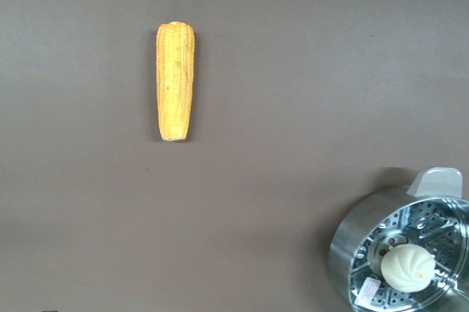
Prompt: What would you say the width of the corn is?
A. 4.9 centimetres B. 0.9 centimetres C. 2.7 centimetres D. 1.5 centimetres
Response: A

Prompt: From the image, estimate how long the corn really is.
A. 25.6 centimetres B. 15.3 centimetres
Response: B

